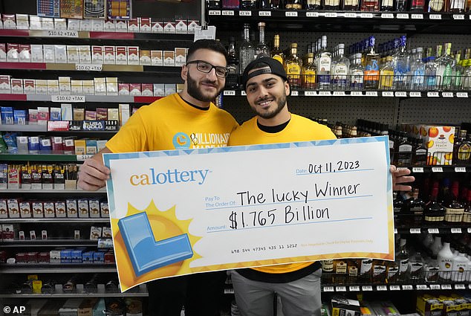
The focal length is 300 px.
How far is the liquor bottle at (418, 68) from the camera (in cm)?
258.4
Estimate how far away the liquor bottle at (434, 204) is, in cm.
266.0
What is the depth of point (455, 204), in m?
2.684
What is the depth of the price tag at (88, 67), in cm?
247.9
